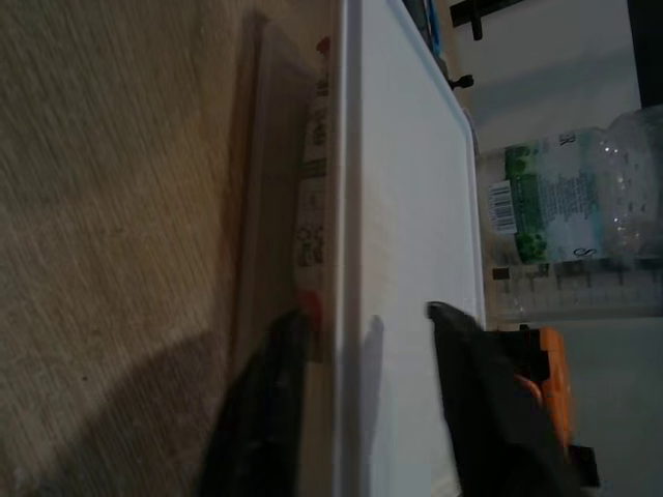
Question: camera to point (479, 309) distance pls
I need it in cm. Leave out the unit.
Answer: 24.1

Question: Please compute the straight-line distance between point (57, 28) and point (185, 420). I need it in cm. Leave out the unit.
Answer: 10.4

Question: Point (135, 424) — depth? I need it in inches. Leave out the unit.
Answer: 4.1

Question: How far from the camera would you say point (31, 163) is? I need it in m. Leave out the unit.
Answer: 0.092

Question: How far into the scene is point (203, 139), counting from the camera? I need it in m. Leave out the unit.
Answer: 0.139

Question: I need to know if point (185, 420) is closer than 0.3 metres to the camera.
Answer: yes

